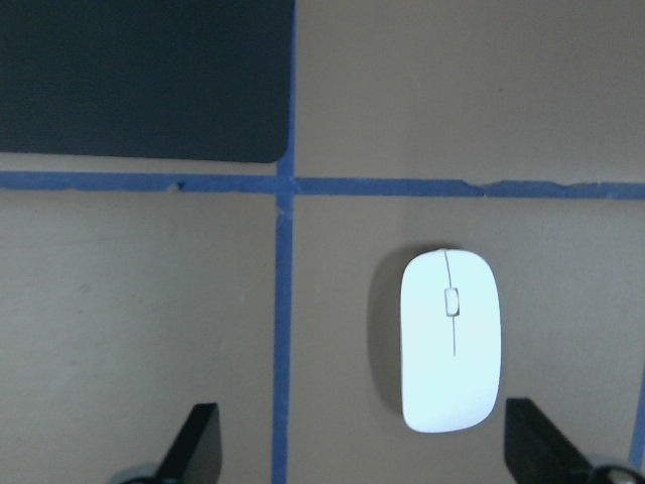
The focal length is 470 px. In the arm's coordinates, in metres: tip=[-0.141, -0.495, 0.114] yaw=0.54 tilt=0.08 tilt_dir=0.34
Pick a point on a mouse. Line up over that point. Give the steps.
Mouse: at (450, 340)
Going straight down, the gripper lands at: (328, 313)
Gap right in the image ≈ 0.066 m
Gap up in the image ≈ -0.012 m
Image right, in the arm's axes = (cos(yaw), sin(yaw)) = (cos(0.54), sin(0.54)) = (0.858, 0.514)
Image up, in the arm's axes = (-sin(yaw), cos(yaw)) = (-0.514, 0.858)
Move = gap right × image right + gap up × image up = 0.066 × (0.858, 0.514) + (-0.012) × (-0.514, 0.858) = (0.063, 0.024) m
Target = tip + move = (-0.141, -0.495) + (0.063, 0.024) = (-0.078, -0.471) m
Length of the move = √(0.063² + 0.024²) = 0.067 m
Already lined up (within 0.02 m)? 0.067 ≥ 0.02, so no
